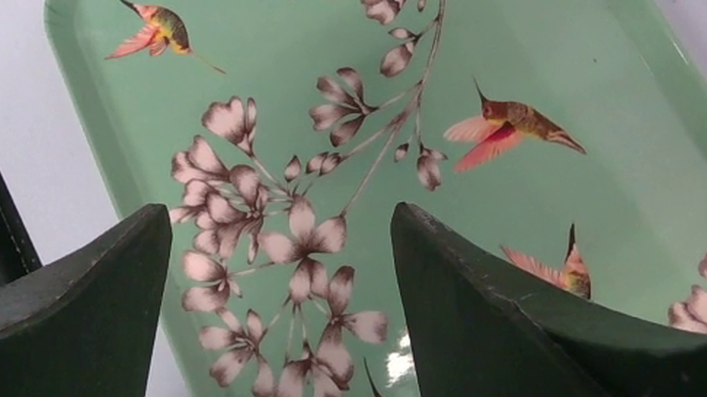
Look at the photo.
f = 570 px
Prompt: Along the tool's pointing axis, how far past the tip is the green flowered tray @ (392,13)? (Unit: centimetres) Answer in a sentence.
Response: Along the gripper's pointing direction, the green flowered tray lies ahead of the fingertips by 18.6 cm.

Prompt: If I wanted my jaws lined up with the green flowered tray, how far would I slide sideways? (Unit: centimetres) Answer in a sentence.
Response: The left/right displacement of the green flowered tray relative to the tool tip is 6.3 cm to the right.

